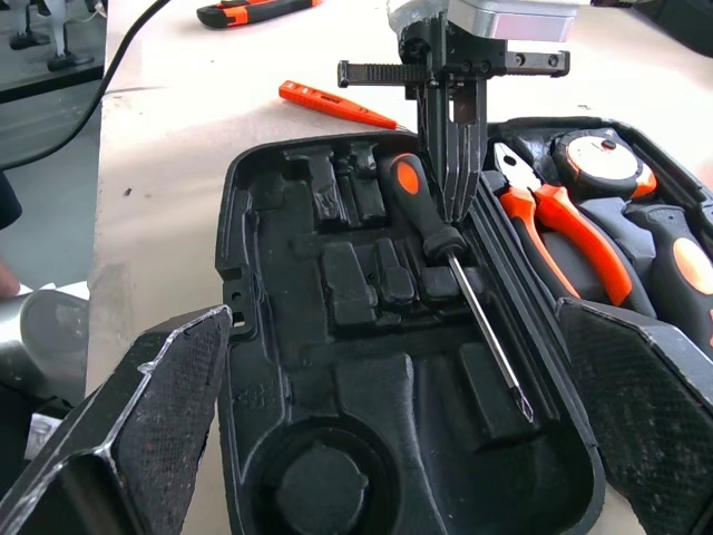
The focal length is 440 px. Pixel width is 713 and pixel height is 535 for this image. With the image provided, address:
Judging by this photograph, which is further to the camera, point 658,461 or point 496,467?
point 496,467

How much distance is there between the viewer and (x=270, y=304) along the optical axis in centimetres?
22.3

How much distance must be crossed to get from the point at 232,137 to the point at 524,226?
21.7 centimetres

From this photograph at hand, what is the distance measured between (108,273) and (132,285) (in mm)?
19

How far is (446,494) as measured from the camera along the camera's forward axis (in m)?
0.165

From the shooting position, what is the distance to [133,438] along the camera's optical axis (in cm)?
5.8

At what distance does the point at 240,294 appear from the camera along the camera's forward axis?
20.4 centimetres

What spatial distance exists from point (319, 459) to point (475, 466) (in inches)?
2.47

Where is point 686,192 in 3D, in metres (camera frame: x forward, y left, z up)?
(0.256, -0.197, 0.044)

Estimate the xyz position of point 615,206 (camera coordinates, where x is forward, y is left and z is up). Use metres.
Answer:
(0.249, -0.151, 0.035)

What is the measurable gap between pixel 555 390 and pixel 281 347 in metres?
0.121

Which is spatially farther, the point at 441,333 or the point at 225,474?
the point at 441,333

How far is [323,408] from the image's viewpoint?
0.182 m

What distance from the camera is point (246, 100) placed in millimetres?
360

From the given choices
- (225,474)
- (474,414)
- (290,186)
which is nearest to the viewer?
(225,474)

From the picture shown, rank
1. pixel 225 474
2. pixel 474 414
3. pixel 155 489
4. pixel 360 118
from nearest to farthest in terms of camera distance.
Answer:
pixel 155 489, pixel 225 474, pixel 474 414, pixel 360 118

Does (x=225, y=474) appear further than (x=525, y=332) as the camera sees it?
No

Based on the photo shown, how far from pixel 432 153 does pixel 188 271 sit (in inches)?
5.87

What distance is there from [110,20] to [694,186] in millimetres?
541

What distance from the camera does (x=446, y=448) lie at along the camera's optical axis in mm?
178

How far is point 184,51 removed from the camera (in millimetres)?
417

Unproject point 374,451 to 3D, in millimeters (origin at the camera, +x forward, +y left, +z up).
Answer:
(170, -9, -72)

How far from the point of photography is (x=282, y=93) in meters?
0.349
